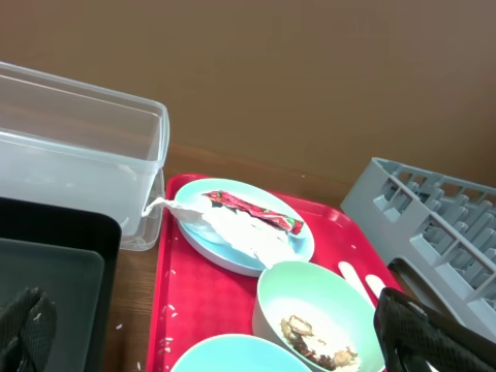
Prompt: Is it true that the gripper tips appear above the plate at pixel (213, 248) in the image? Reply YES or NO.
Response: NO

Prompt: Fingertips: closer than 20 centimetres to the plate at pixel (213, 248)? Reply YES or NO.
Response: NO

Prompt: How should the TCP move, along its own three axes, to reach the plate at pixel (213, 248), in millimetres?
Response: 3 millimetres left, 153 millimetres down, 234 millimetres forward

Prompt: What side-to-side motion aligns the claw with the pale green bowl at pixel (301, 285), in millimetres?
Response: 86 millimetres right

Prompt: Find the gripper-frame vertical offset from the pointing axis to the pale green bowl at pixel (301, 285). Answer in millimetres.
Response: 166 millimetres down

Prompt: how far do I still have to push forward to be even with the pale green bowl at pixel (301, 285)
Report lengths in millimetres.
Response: 190 millimetres

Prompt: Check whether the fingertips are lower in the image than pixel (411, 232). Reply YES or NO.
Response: YES

